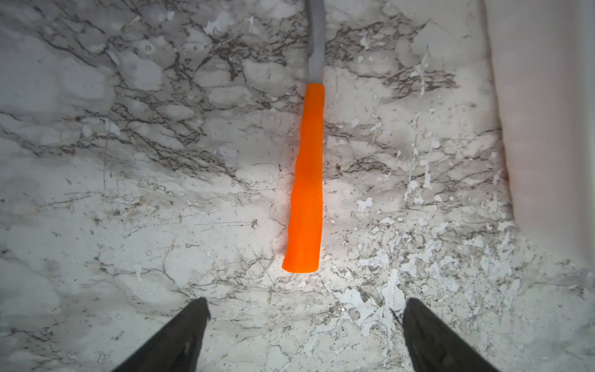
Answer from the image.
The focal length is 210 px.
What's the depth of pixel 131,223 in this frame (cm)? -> 17.4
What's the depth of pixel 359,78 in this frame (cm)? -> 17.6
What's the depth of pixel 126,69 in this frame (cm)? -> 15.6
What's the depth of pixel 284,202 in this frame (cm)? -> 18.5
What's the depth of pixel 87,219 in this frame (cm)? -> 16.9
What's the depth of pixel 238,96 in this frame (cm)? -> 16.8
